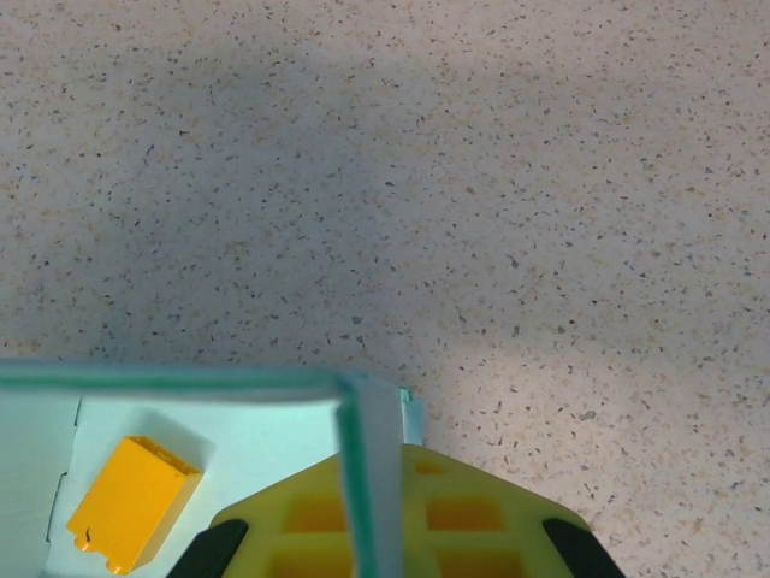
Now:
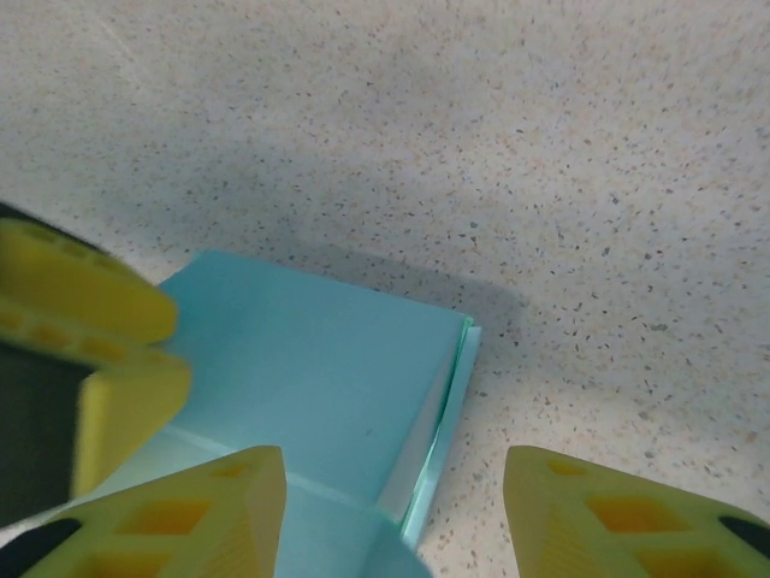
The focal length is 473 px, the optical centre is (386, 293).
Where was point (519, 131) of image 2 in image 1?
[388, 185]
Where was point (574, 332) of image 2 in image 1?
[499, 441]
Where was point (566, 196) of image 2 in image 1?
[459, 266]
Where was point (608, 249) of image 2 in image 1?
[517, 328]
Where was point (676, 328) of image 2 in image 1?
[605, 412]
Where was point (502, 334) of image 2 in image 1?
hidden
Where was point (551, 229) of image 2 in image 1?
[450, 311]
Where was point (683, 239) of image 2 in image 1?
[594, 301]
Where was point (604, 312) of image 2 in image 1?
[527, 408]
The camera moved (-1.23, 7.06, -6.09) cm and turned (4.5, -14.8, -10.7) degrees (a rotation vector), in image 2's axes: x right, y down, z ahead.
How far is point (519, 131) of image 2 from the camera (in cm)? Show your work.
In image 1: (388, 185)
Lens distortion: small
With the camera's turn undone = (388, 185) rotated by (-4.5, 14.8, 10.7) degrees = (529, 234)
Parallax in y = 234 - 131 = 103 px
Pixels from centre = 234 - 293 = -59 px
Depth = (focal length * move down - pixels from centre * move ahead) / parallax = (473 * 7.06 - (-59) * (-6.09)) / 103 = (3339.38 - 359.31) / 103 = 2980.07 / 103 = 28.9 cm
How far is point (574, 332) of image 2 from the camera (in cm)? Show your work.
In image 1: (499, 441)
Lens distortion: small
With the camera's turn undone = (499, 441) rotated by (-4.5, 14.8, 10.7) degrees = (607, 533)
Parallax in y = 533 - 332 = 201 px
Pixels from centre = 533 - 293 = 240 px
Depth = (focal length * move down - pixels from centre * move ahead) / parallax = (473 * 7.06 - 240 * (-6.09)) / 201 = (3339.38 - (-1461.6)) / 201 = 4800.98 / 201 = 23.9 cm
